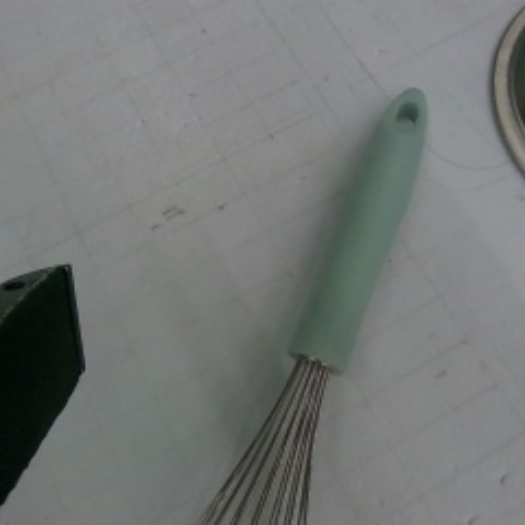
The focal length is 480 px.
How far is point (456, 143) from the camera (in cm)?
20.6
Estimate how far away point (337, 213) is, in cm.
19.9
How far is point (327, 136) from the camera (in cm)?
20.9
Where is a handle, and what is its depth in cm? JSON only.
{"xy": [388, 171], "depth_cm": 18.5}
